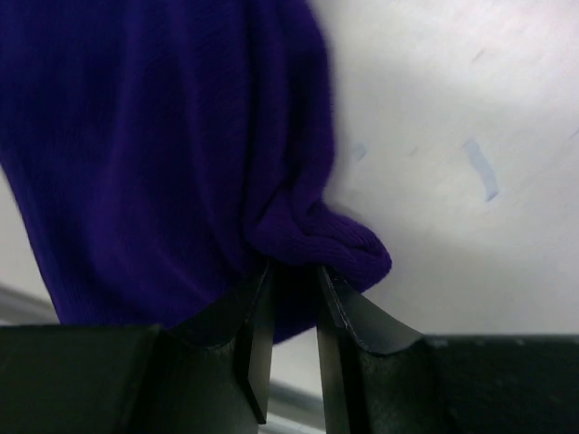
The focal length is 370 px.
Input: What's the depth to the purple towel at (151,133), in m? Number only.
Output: 0.138
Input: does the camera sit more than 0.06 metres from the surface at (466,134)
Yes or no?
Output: yes
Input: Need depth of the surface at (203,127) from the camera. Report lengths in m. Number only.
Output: 0.132
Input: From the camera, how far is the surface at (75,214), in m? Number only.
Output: 0.159
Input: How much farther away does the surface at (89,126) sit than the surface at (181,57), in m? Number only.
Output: 0.021
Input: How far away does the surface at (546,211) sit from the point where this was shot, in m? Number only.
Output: 0.132
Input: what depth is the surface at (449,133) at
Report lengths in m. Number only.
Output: 0.128
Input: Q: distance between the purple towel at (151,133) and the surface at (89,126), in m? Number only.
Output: 0.028
